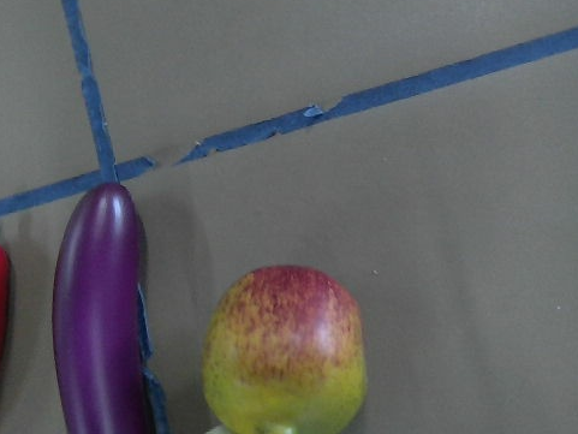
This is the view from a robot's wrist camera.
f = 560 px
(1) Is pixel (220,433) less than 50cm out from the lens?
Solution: yes
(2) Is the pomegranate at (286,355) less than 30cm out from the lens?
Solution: yes
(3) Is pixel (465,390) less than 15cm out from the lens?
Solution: no
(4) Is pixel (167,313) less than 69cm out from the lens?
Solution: yes
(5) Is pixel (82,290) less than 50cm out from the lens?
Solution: yes
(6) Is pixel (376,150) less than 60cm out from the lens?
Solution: yes
